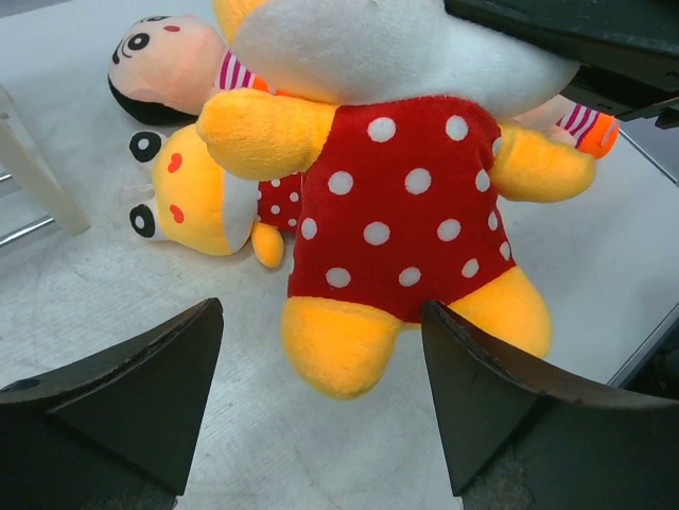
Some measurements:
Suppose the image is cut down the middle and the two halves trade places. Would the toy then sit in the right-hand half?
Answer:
yes
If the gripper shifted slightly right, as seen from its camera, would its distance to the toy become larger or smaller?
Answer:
larger
